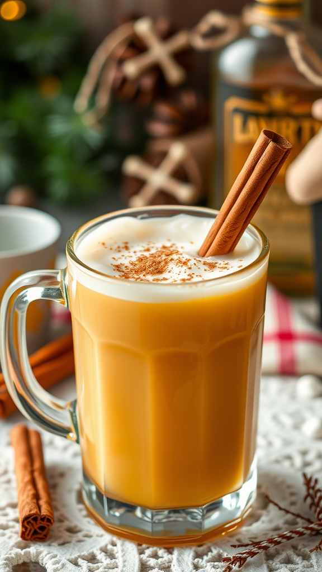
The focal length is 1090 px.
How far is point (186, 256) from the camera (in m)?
0.46
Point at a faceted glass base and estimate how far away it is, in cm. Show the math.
Position in the image: (170, 519)
Edge pixels: (93, 518), (246, 514)
Size in pixels = sqrt((246 - 93)^2 + (518 - 514)^2) = 153 px
Real size ≈ 6.6 cm
Depth = focal length * real size / size in pixels = 1090 * 6.6 / 153 = 47.0 cm
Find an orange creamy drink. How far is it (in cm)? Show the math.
Position in the image: (165, 370)
Edge pixels: (161, 209), (173, 537)
Size in pixels = sqrt((173 - 161)^2 + (537 - 209)^2) = 328 px
Real size ≈ 13.6 cm
Depth = focal length * real size / size in pixels = 1090 * 13.6 / 328 = 45.2 cm
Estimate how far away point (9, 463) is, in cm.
51.9
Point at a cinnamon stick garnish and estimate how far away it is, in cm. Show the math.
Position in the image: (246, 193)
Edge pixels: (211, 255), (279, 135)
Size in pixels = sqrt((279 - 211)^2 + (255 - 135)^2) = 138 px
Real size ≈ 5.7 cm
Depth = focal length * real size / size in pixels = 1090 * 5.7 / 138 = 45.0 cm
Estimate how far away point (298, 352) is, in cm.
59.8
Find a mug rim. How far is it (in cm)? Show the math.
Position in the image: (169, 210)
Edge pixels: (67, 241), (269, 251)
Size in pixels = sqrt((269 - 67)^2 + (251 - 241)^2) = 202 px
Real size ≈ 8.5 cm
Depth = focal length * real size / size in pixels = 1090 * 8.5 / 202 = 45.9 cm
